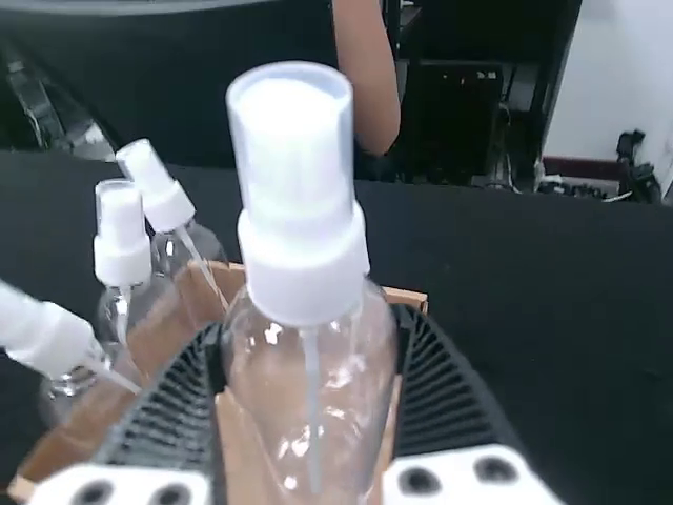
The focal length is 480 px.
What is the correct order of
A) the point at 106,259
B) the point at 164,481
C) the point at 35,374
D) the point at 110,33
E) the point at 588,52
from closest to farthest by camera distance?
the point at 164,481 → the point at 106,259 → the point at 35,374 → the point at 110,33 → the point at 588,52

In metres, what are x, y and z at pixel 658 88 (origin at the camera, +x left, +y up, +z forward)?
(-0.868, 0.419, 1.259)

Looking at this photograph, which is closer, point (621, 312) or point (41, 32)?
point (621, 312)

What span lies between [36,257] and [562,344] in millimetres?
399

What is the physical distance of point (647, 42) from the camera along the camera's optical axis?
1218mm

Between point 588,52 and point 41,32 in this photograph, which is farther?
point 588,52

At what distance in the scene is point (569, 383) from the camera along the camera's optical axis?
0.903 feet

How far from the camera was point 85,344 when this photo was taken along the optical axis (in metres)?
0.180

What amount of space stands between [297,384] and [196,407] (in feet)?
0.089

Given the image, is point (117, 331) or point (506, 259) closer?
point (117, 331)

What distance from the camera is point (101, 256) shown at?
197 millimetres

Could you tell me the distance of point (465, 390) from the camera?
95 mm

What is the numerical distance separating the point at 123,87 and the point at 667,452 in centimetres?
56.8

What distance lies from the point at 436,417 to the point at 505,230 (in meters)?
0.315

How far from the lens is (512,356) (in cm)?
29.2

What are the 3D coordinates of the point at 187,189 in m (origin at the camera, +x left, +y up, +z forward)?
(0.136, 0.055, 0.454)

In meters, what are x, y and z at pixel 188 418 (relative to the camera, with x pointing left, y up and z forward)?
(0.026, -0.032, 0.089)

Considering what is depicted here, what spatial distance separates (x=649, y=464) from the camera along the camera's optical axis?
239mm

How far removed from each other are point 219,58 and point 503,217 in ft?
1.026

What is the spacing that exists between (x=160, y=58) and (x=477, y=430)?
50.0 centimetres

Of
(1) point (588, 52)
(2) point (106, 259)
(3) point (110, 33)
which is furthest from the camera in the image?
(1) point (588, 52)

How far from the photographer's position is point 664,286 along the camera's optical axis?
0.324 meters

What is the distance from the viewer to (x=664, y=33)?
3.898ft
